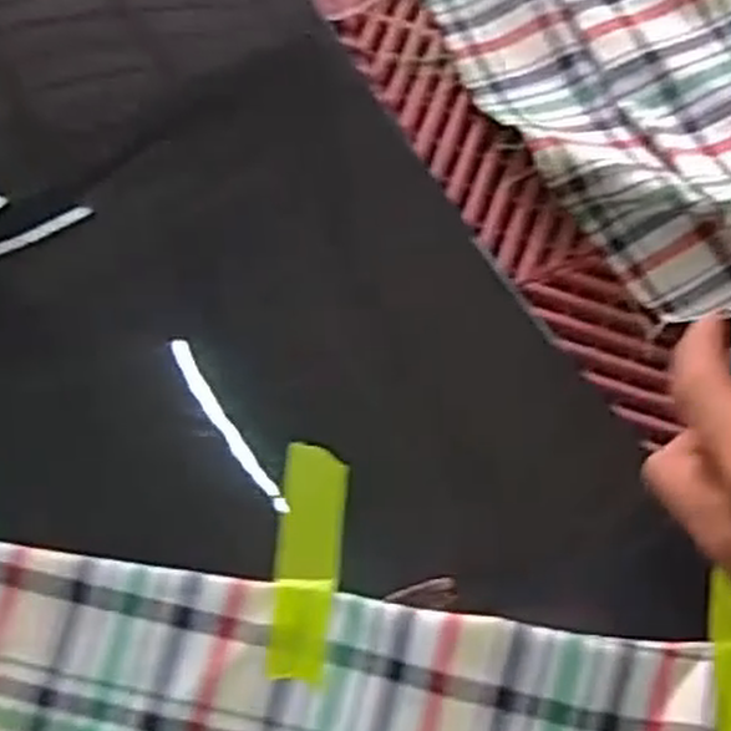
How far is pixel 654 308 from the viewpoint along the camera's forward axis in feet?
1.689

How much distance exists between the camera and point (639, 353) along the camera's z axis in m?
0.513

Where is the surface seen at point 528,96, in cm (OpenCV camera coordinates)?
(9.2, -14.4, 57.0)

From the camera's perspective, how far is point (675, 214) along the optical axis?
52.8 centimetres

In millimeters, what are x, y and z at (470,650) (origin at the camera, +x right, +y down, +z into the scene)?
(41, 113, 366)

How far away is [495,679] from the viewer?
36.3 cm

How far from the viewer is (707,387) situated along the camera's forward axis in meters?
0.308

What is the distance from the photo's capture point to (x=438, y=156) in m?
0.568

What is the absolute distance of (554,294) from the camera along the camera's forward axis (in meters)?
0.529

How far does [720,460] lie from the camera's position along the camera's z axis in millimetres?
286

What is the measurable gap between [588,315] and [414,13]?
20.7cm

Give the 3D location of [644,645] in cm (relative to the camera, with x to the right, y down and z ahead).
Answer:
(11.2, 11.2, 36.8)

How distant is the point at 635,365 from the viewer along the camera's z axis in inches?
20.09

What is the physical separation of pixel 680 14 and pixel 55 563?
44.8cm
